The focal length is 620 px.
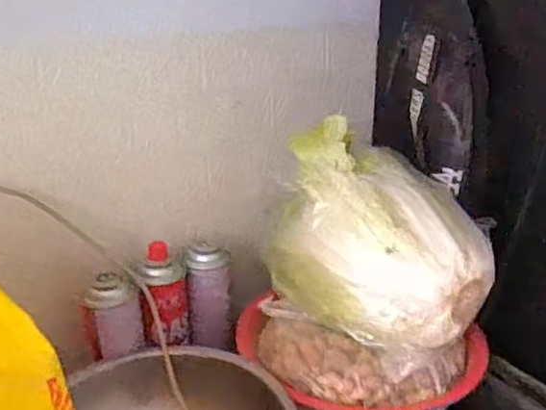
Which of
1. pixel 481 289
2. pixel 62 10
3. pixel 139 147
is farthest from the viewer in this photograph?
pixel 139 147

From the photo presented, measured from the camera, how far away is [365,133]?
0.915 meters

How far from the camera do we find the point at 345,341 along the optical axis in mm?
696

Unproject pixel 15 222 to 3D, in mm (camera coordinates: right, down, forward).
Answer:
(-305, 21, 754)

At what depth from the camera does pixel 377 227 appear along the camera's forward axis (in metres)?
0.635

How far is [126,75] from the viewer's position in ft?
2.537

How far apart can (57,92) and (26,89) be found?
34 mm

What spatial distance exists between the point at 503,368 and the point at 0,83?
679 millimetres

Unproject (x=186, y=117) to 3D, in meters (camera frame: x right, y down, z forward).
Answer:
(-0.113, -0.114, 0.822)

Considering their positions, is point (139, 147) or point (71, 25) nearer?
point (71, 25)

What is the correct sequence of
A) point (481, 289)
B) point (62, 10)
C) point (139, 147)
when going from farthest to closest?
point (139, 147), point (62, 10), point (481, 289)

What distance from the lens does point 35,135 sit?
29.21 inches

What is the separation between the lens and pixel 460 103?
73.4cm

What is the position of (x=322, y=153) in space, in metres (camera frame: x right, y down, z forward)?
(0.056, -0.058, 0.701)

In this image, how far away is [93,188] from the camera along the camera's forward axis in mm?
796

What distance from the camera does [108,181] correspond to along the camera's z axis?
801 mm

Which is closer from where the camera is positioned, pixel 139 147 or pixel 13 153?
pixel 13 153

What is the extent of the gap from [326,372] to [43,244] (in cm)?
38.0

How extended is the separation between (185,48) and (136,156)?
5.92 inches

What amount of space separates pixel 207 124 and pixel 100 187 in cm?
16.0

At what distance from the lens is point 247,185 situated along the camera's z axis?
877 millimetres

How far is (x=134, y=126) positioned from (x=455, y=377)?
49.5 centimetres

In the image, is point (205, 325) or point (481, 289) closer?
point (481, 289)
